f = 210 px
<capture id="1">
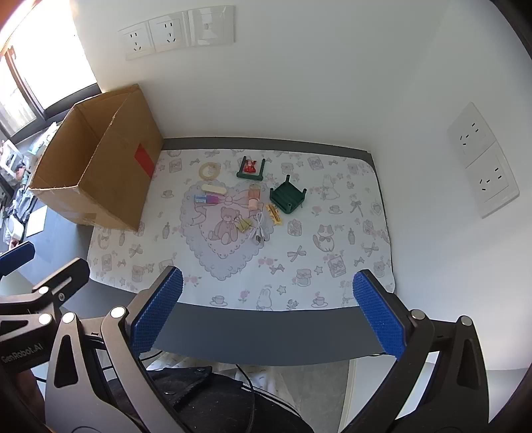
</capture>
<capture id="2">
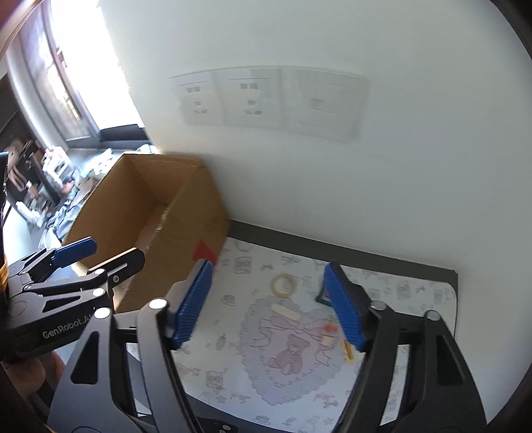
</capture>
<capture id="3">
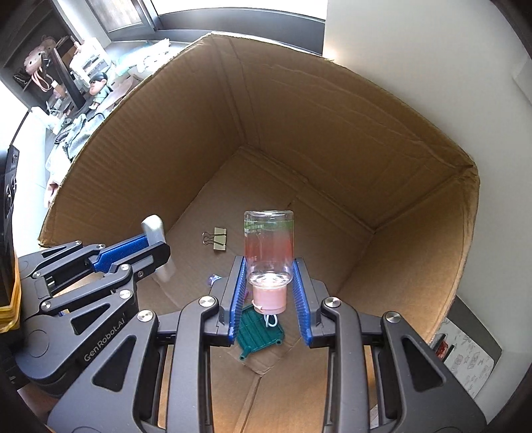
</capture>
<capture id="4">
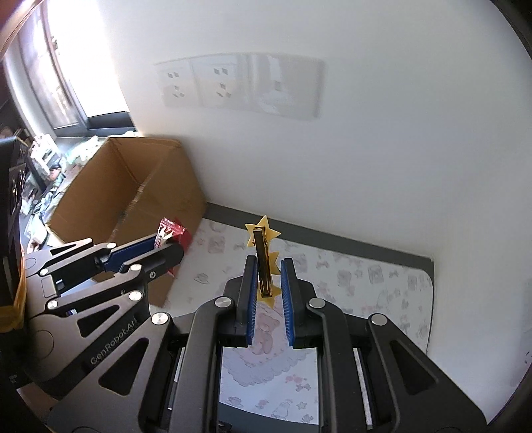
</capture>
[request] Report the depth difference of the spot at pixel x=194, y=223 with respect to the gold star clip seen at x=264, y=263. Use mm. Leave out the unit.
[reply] 352
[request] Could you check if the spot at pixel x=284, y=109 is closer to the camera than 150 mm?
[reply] nope
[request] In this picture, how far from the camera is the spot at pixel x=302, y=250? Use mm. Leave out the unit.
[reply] 451
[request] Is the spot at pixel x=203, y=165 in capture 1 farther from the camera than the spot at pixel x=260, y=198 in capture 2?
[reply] yep
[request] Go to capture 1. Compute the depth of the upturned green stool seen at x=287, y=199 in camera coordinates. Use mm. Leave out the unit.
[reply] 446
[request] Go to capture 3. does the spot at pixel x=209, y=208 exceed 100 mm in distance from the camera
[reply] yep
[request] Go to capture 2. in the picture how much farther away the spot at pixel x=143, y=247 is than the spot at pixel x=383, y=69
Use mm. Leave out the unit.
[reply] 330
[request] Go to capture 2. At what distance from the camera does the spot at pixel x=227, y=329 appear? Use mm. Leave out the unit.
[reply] 360
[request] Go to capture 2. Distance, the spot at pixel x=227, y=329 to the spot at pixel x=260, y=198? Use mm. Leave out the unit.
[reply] 271
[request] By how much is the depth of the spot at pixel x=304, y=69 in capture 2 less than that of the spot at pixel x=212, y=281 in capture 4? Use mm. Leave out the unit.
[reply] 251
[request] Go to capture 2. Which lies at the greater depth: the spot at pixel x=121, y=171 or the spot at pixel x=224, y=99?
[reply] spot at pixel x=121, y=171
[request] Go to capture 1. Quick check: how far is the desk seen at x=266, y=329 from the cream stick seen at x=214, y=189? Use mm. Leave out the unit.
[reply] 313
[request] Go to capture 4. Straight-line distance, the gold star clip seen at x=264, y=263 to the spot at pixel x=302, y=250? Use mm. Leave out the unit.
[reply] 342
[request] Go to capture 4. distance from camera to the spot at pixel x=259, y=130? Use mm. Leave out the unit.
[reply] 291
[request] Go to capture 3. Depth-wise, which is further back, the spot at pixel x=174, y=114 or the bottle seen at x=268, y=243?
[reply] spot at pixel x=174, y=114
